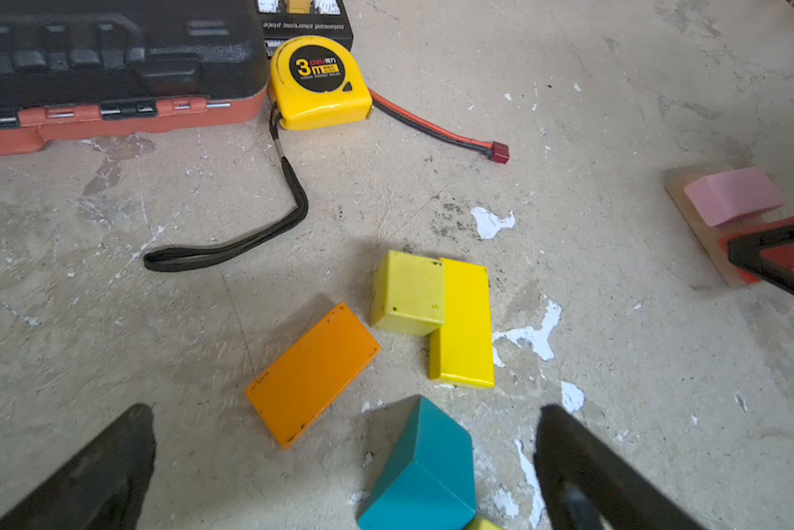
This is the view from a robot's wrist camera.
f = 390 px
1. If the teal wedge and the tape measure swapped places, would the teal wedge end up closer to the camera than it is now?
No.
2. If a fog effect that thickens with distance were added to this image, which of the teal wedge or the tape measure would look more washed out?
The tape measure.
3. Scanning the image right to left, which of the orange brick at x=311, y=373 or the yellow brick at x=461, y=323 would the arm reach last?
The orange brick.
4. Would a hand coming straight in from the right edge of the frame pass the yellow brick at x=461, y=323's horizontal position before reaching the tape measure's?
Yes.
